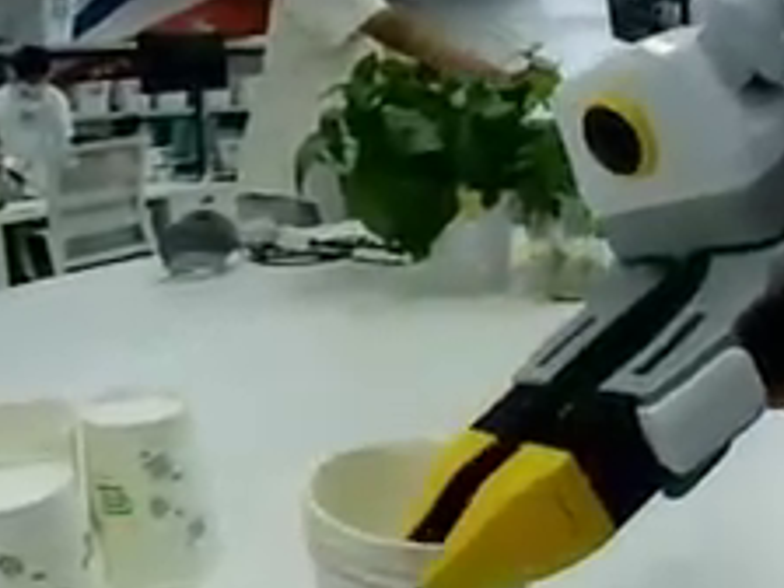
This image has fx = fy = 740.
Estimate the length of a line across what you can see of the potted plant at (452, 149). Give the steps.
Real span ≈ 23.3 cm
Endpoints: (391, 242), (496, 84)
Apparent span = sqrt((496 - 391)^2 + (242 - 84)^2) = 190 px
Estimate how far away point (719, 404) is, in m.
0.168
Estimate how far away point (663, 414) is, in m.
0.168
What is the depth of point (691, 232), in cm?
20.3
